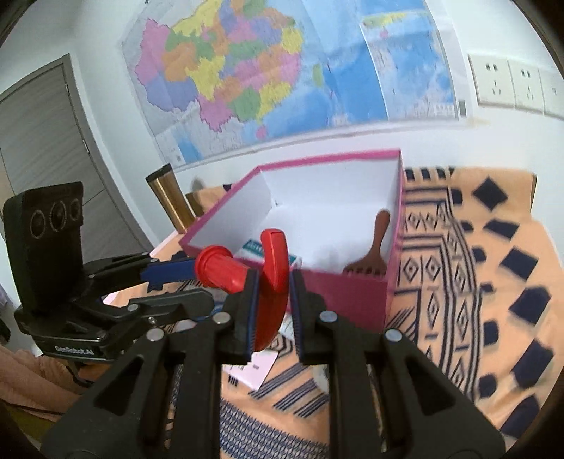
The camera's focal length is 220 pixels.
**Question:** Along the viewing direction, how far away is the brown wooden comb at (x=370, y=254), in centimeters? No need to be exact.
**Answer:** about 28cm

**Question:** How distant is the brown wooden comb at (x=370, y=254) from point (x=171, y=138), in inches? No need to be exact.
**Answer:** about 27in

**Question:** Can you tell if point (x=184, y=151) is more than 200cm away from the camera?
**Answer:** no

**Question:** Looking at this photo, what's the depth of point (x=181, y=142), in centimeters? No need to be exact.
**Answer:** about 63cm

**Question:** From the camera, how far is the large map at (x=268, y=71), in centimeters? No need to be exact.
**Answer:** about 36cm

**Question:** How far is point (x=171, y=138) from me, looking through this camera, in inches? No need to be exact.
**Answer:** about 26in

